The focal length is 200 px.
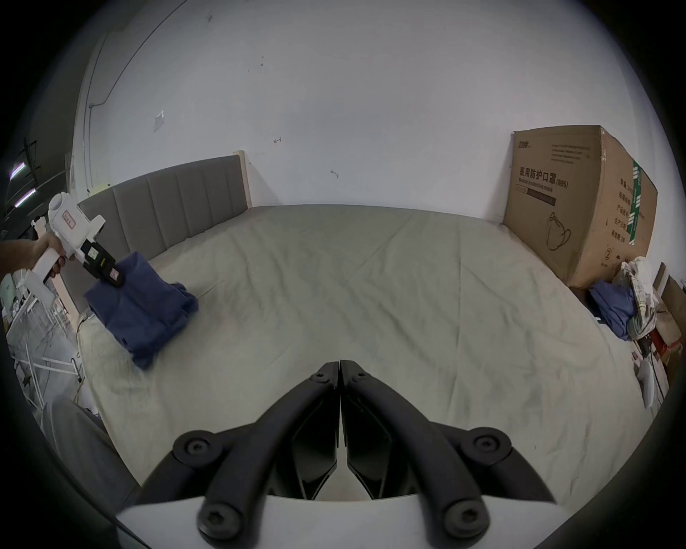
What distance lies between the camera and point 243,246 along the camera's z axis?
1.951 ft

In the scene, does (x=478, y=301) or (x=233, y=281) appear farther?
(x=233, y=281)

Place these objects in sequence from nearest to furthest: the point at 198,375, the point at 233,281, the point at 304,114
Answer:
the point at 198,375 → the point at 233,281 → the point at 304,114

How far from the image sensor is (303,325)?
30.9 cm

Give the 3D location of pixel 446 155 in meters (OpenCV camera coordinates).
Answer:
(0.501, -0.579, 0.790)

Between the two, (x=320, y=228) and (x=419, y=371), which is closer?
(x=419, y=371)

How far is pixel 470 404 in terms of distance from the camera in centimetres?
17.9

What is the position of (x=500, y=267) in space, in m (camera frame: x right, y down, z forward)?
(0.423, -0.020, 0.441)

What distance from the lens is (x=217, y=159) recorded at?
33.69 inches

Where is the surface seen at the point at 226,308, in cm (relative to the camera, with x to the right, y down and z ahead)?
(-22.3, 6.3, 34.4)

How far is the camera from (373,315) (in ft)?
1.066

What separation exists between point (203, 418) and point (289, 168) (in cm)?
117.6

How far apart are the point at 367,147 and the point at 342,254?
0.698 m

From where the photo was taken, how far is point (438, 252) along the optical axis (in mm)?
513

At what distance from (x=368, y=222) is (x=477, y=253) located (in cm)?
40.3

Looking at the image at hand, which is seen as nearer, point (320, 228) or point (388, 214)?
point (320, 228)

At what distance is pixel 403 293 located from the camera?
371 mm

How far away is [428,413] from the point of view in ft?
0.591

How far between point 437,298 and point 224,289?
0.438 meters

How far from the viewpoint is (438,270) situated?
0.436m

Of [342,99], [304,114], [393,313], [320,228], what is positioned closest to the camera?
[393,313]

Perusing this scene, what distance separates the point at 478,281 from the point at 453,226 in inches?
16.28

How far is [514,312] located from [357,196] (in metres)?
0.917
